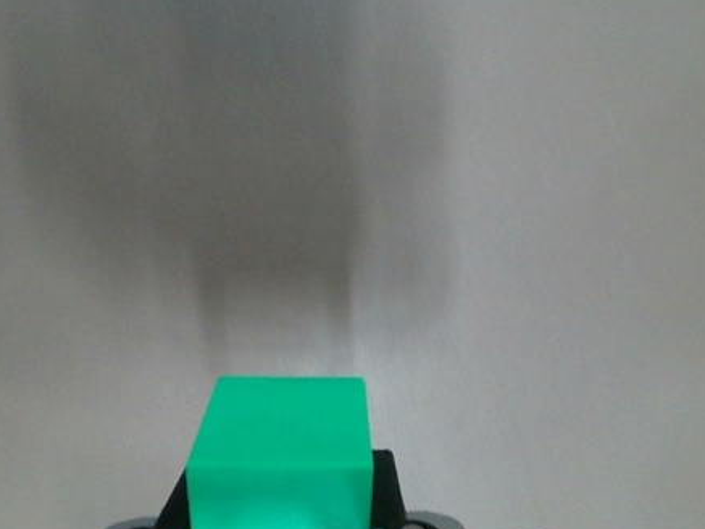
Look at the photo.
Question: What depth would a depth sensor at the camera report for the green cube at (283, 487)? Use centimeters.
Answer: Approx. 11.9 centimeters

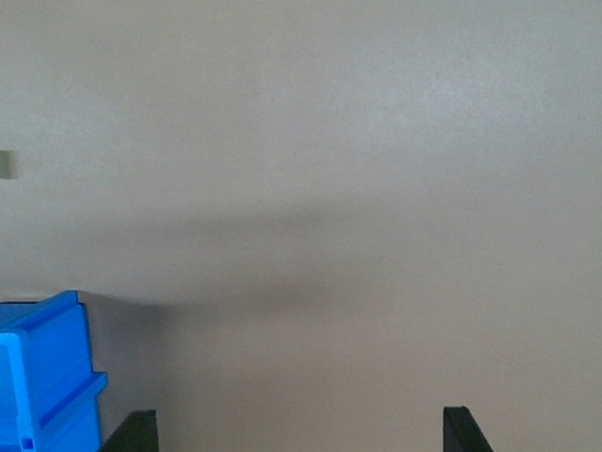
Question: What depth would a depth sensor at the camera report for pixel (491, 82)? Use centimeters.
Answer: Approx. 53.5 centimeters

